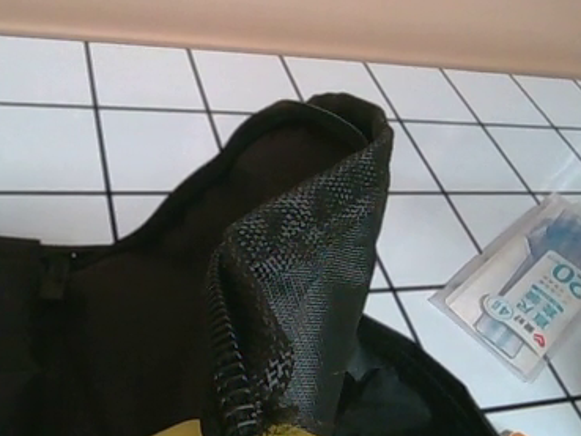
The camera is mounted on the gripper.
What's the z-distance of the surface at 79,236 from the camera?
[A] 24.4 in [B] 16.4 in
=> B
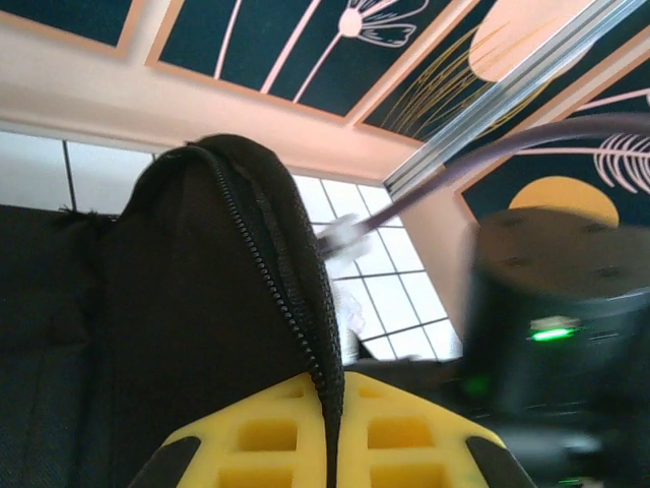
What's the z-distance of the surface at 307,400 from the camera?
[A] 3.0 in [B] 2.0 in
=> A
